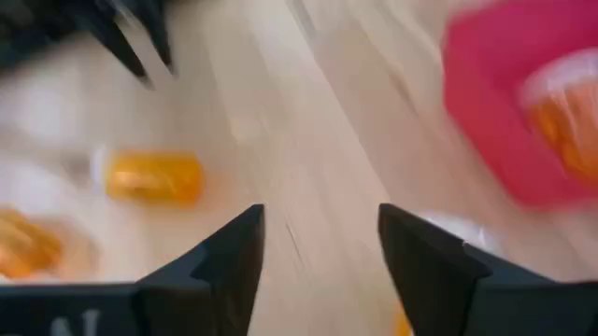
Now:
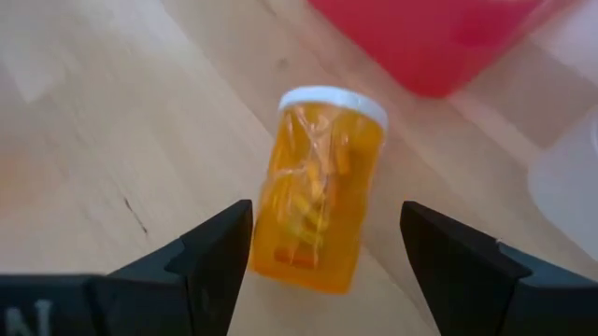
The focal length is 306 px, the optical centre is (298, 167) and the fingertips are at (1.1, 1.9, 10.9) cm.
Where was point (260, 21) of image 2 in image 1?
[406, 120]
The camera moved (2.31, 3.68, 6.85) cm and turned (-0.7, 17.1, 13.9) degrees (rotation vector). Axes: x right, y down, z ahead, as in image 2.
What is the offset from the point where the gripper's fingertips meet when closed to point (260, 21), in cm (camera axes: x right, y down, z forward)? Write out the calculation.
In image 1: (406, 120)
Lens distortion: small
With the camera's turn undone = (406, 120) rotated by (0.7, -17.1, -13.9) degrees = (298, 106)
Parallax in y = 106 - 21 = 85 px
Pixels from centre = 106 - 167 = -61 px
Depth = (focal length * move down - pixels from centre * move ahead) / parallax = (306 * 3.68 - (-61) * 6.85) / 85 = (1126.08 - (-417.85)) / 85 = 1543.93 / 85 = 18.2 cm
Right of the camera = (x - centre x) * depth / focal length = (260 - 298) * 18.2 / 306 = -2.3 cm
Down from the camera = (y - centre y) * depth / focal length = (21 - 167) * 18.2 / 306 = -8.7 cm
Offset = (right, down, depth) - fingertips = (-2.3, -8.7, 18.2) - (1.1, 1.9, 10.9) = (-3.4, -10.6, 7.3) cm
Between the fingers? no
